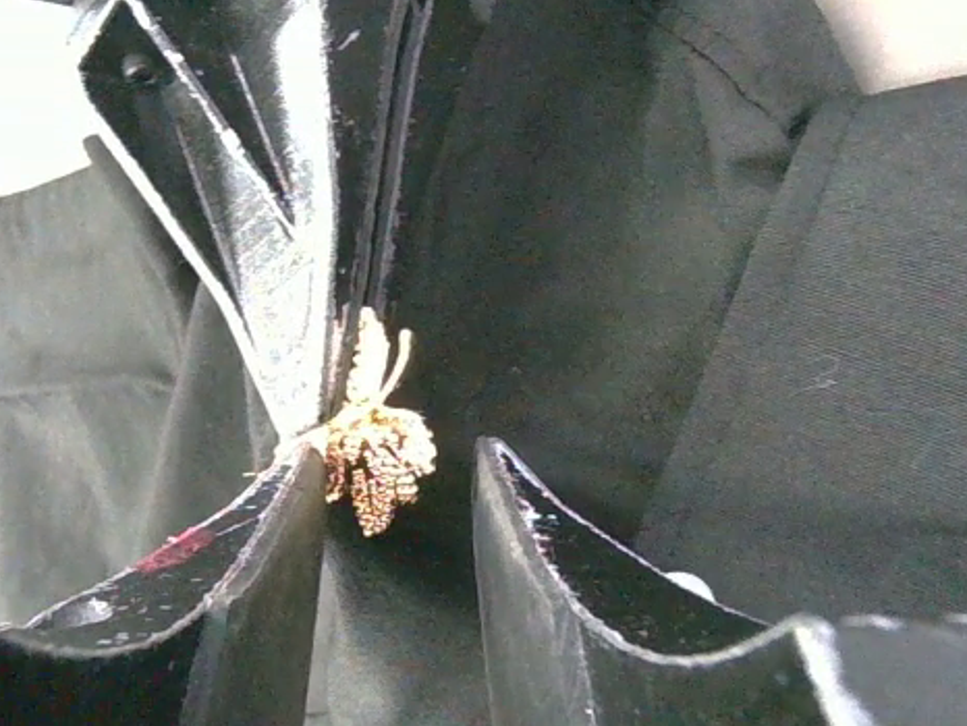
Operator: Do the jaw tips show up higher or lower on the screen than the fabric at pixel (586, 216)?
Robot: lower
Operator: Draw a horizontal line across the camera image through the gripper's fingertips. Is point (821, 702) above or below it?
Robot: below
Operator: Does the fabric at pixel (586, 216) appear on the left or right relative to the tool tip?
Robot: right
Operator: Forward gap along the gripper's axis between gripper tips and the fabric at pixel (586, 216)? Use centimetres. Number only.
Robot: 5.2
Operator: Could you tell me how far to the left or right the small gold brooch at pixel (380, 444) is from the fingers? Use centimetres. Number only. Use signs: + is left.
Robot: 0.3
